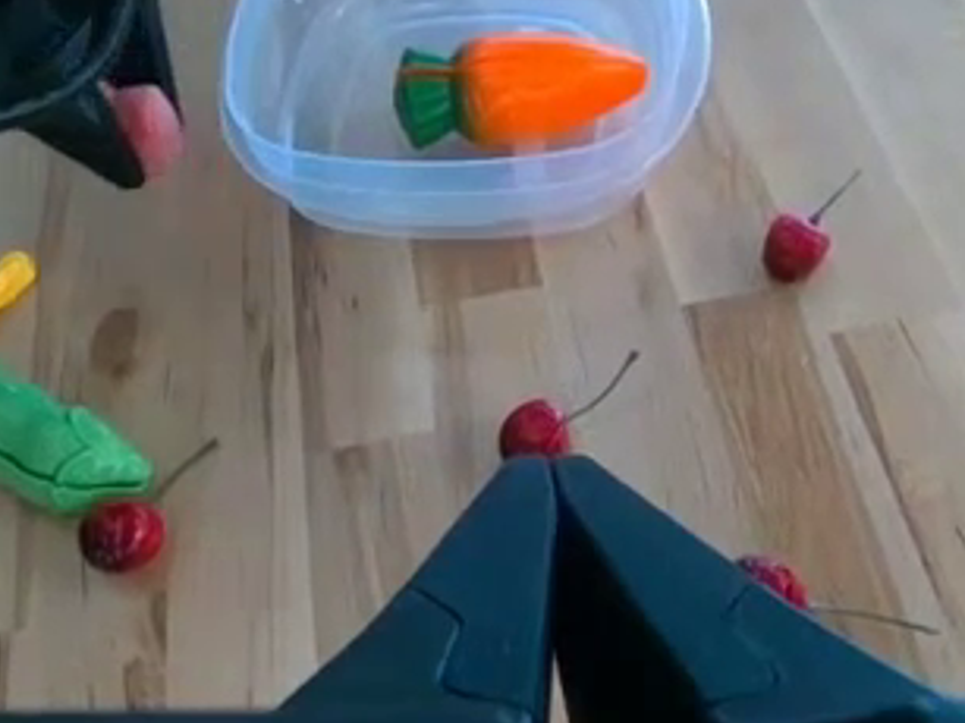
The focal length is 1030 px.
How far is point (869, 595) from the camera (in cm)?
29.1
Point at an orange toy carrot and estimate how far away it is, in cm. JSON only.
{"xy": [520, 86], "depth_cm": 37.8}
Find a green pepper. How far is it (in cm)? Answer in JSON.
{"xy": [20, 435], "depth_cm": 31.7}
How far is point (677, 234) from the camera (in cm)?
37.1
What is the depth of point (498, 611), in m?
0.07
